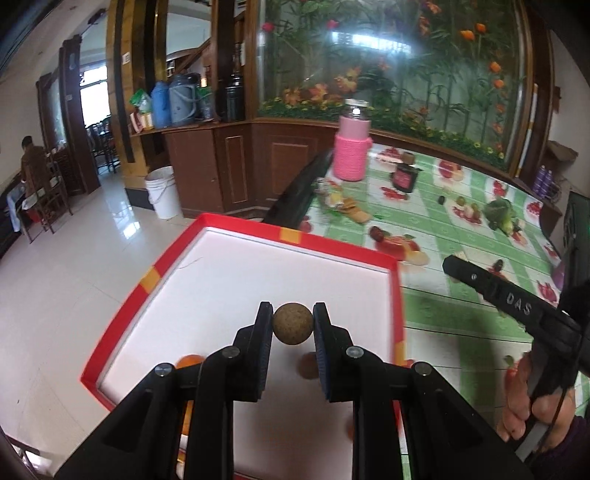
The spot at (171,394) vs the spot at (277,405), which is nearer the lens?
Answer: the spot at (171,394)
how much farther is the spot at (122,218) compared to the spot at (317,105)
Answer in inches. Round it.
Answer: 22 in
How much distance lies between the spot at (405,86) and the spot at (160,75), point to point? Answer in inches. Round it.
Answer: 73 in
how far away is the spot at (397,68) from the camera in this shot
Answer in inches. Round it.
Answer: 35 in
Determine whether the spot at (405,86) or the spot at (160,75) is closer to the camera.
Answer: the spot at (405,86)
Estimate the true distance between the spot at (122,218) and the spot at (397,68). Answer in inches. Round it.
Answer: 96 in
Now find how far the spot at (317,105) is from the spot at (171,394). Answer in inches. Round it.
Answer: 55 in
